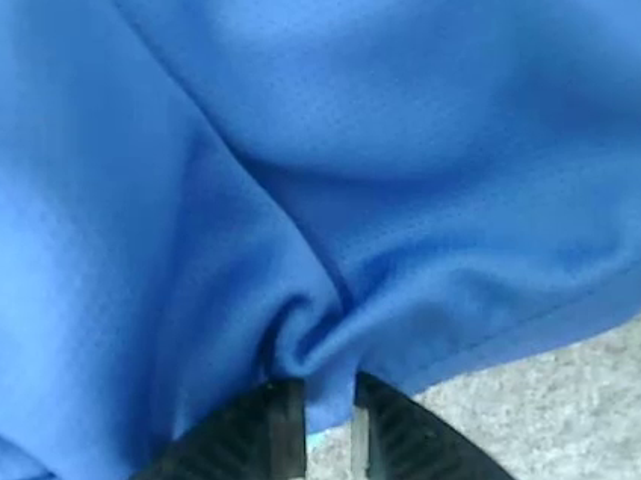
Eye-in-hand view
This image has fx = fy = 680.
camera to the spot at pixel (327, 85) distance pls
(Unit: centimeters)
10 centimeters.
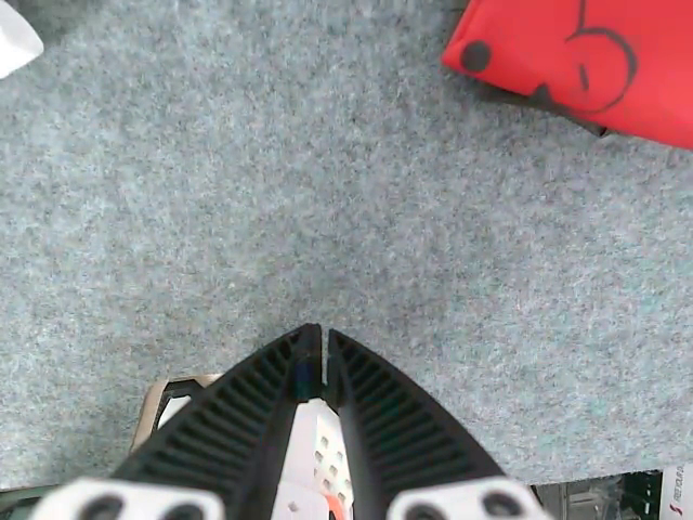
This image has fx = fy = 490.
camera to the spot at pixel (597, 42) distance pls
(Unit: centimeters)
14 centimeters.
